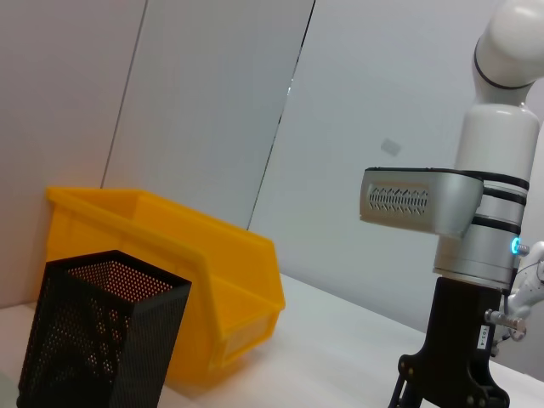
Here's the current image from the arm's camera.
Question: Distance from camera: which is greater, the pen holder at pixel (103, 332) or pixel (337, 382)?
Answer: pixel (337, 382)

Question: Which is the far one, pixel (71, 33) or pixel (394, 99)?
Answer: pixel (394, 99)

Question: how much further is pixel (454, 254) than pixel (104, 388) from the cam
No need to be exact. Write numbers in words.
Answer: seven centimetres

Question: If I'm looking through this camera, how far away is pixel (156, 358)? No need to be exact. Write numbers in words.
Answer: thirty-seven centimetres

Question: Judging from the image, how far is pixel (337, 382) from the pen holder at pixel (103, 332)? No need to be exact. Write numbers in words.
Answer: thirty-one centimetres

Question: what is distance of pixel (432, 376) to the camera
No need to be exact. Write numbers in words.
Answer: forty-one centimetres

